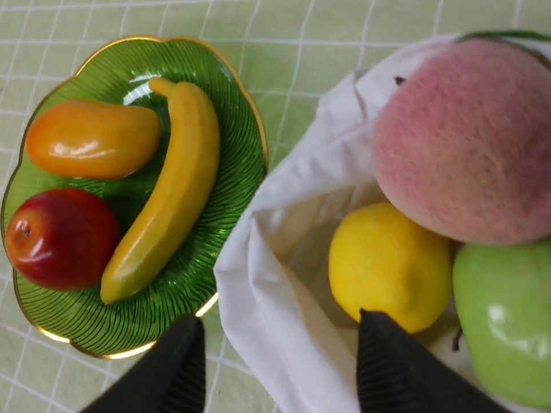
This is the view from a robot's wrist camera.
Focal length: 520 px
- depth reading for pixel (487, 285) (cm): 22.1
- camera range to pixel (461, 195) (cm): 18.9
- camera depth of pixel (509, 341) (cm): 21.2
- larger camera distance pixel (423, 218) or pixel (520, 176): pixel (423, 218)
